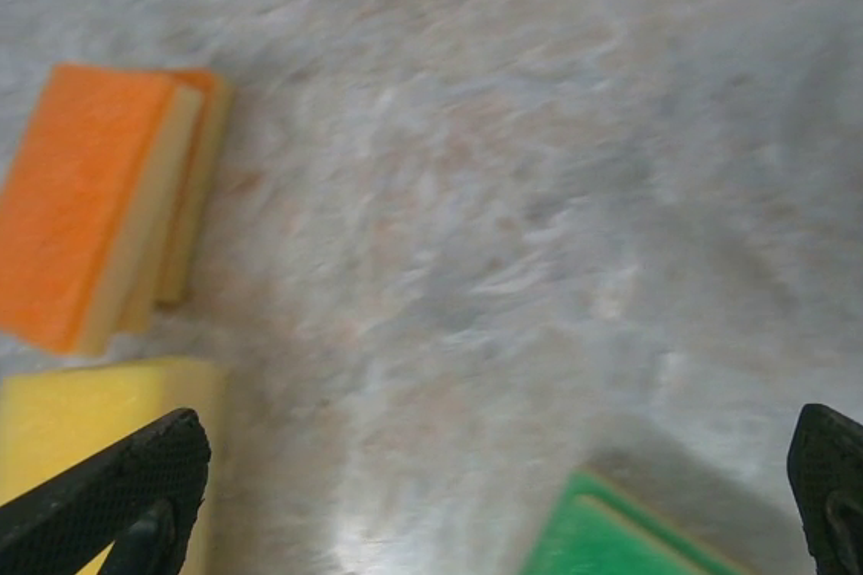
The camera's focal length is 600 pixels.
[request] In the camera image, which side of the yellow sponge at pixel (57, 418), right or left, is the one farther from the gripper?
[reply] Left
[request] To move the rectangular orange foam sponge at pixel (101, 155) closer to the middle of the picture, which way would it have to go, right or left?
[reply] Right
[request] After turning this image 90 degrees to the right, is the rectangular orange foam sponge at pixel (101, 155) in the top or bottom half?
[reply] Top
[request] When a scanner sweeps this picture from top to bottom, does it reach the yellow sponge at pixel (57, 418) earlier than the rectangular orange foam sponge at pixel (101, 155)?
[reply] No
